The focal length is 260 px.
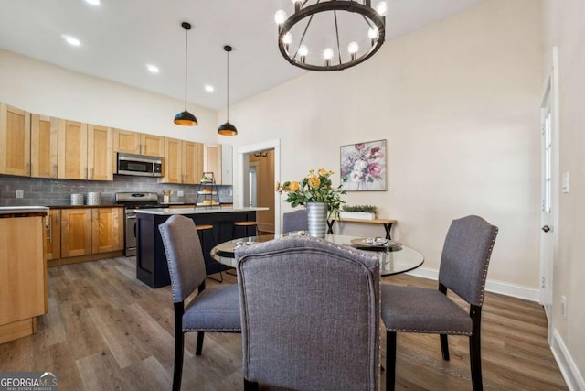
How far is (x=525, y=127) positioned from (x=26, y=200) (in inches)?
271

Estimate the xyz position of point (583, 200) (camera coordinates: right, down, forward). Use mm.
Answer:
(1499, 24, 1327)

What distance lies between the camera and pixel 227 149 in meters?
6.21

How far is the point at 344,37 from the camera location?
3.55 meters

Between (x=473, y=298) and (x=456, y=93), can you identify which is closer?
(x=473, y=298)

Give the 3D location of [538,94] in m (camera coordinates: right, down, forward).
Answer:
(2.53, -1.03, 2.64)

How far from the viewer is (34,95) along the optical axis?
4176 millimetres

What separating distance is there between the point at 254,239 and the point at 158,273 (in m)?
1.70

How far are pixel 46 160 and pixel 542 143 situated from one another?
6533 mm

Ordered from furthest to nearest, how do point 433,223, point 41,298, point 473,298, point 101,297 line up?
point 433,223 → point 101,297 → point 41,298 → point 473,298

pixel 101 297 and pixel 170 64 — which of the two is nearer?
pixel 101 297

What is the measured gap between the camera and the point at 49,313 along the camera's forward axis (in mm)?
2381

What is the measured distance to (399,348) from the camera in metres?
1.87

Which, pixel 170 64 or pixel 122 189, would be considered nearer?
pixel 170 64

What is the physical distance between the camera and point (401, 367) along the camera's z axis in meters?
1.66

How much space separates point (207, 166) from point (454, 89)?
4.96 meters

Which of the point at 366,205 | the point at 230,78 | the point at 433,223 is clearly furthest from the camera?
the point at 230,78

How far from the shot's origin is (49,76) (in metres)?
4.33

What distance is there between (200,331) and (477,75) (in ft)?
12.3

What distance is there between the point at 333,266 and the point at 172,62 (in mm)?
4747

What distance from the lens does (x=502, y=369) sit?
162 cm

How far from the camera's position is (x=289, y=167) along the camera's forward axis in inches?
198

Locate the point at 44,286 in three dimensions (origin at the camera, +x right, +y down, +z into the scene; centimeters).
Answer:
(-205, 75, 212)
